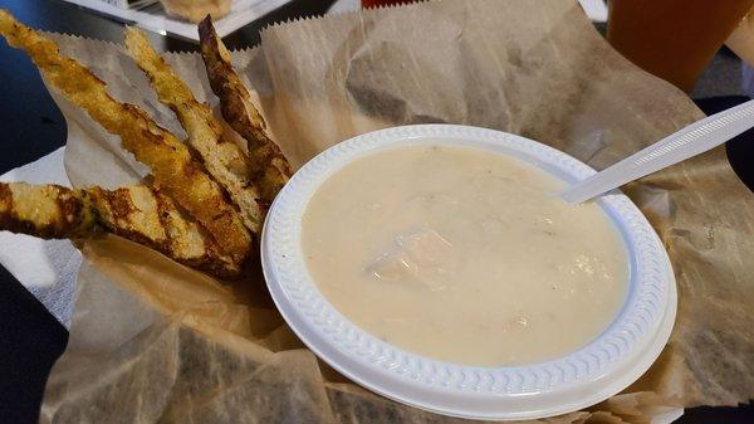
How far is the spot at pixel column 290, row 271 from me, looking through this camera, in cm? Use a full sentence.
The spot at pixel column 290, row 271 lies at roughly 30.3cm from the camera.
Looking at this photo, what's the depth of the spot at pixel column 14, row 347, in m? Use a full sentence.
The z-distance from the camera to the spot at pixel column 14, row 347 is 0.310m.
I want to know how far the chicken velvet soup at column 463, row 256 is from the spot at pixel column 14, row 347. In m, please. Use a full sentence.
The segment joining the chicken velvet soup at column 463, row 256 and the spot at pixel column 14, row 347 has a length of 0.161m.
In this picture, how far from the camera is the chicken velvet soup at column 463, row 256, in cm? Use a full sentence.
The distance from the camera to the chicken velvet soup at column 463, row 256 is 30.6cm.
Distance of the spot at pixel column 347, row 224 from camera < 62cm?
yep
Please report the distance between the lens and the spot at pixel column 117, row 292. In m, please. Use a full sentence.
Along the camera's viewing axis, the spot at pixel column 117, row 292 is 0.287m out.
